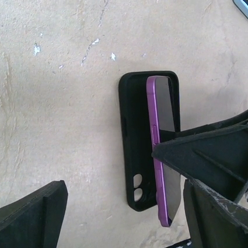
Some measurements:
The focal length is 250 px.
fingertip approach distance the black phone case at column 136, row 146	9.6 cm
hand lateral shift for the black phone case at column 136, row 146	0.5 cm right
